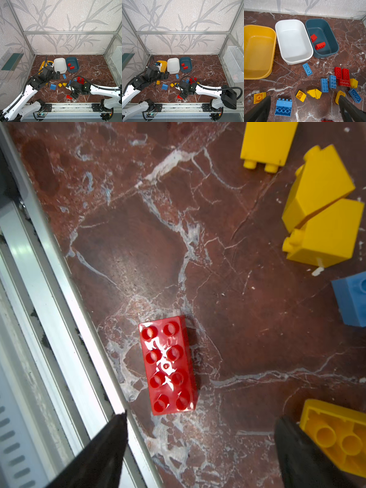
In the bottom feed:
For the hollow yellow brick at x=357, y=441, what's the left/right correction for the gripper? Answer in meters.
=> Something like 0.104 meters right.
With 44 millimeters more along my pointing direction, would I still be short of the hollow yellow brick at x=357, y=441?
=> no
